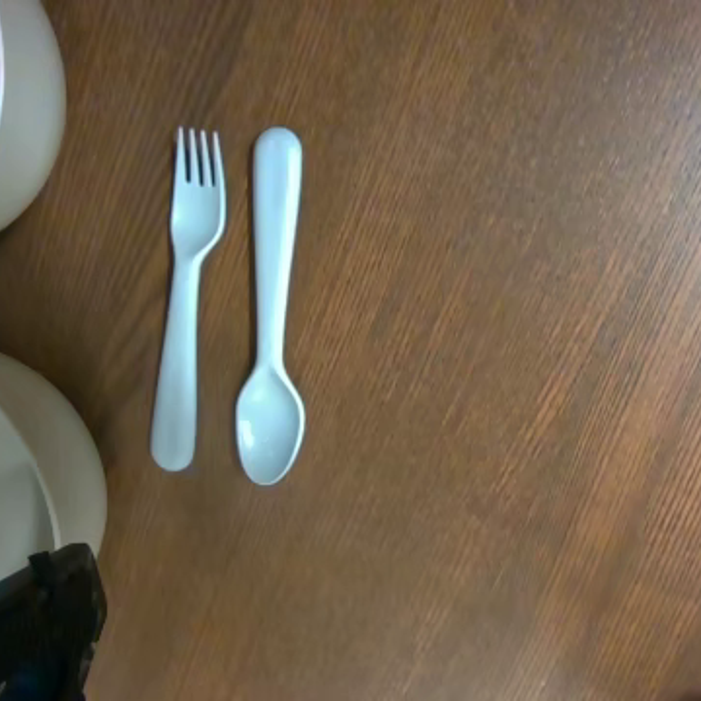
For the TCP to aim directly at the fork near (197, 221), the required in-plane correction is 3.8 in to the left and 0.2 in up.
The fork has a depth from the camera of 11.3 in.
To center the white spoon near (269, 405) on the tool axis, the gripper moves 2.5 in to the left and 3.0 in down.
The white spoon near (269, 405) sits 11.6 in from the camera.
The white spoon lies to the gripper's left.
